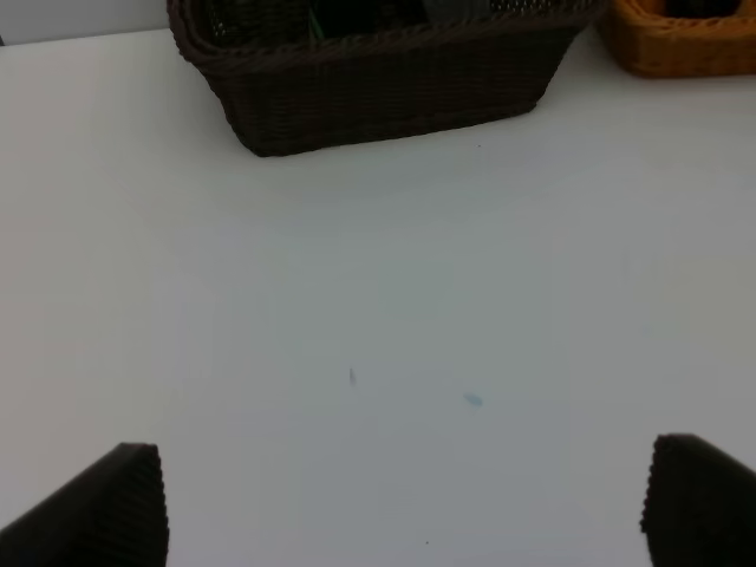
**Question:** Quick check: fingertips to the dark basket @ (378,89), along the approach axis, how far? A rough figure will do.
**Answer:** 420 mm.

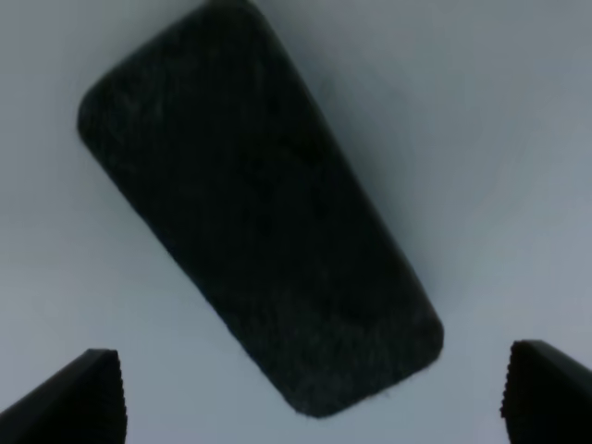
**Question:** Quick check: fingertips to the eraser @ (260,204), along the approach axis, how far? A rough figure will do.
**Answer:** 27 mm.

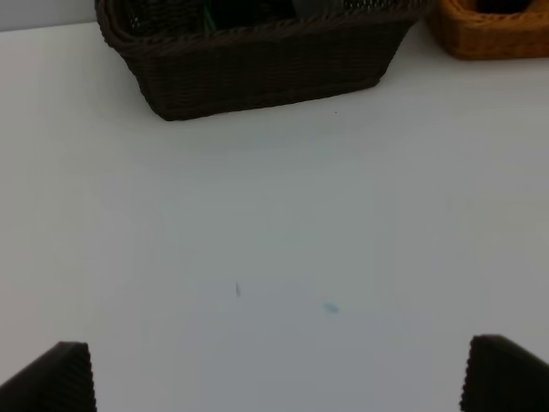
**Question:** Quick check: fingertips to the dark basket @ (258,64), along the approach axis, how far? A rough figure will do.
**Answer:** 416 mm.

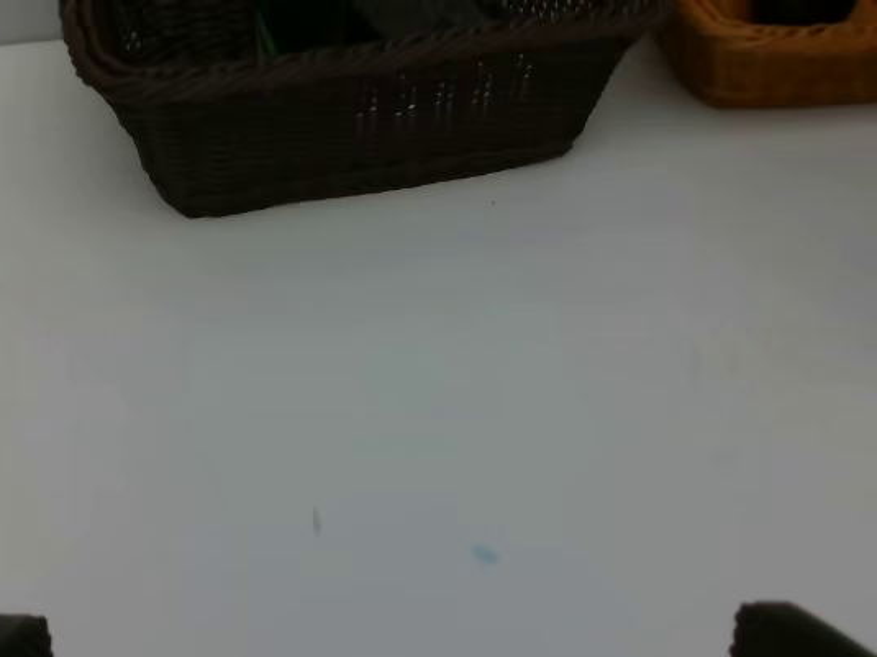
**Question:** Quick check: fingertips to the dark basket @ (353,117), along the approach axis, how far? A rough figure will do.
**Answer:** 417 mm.

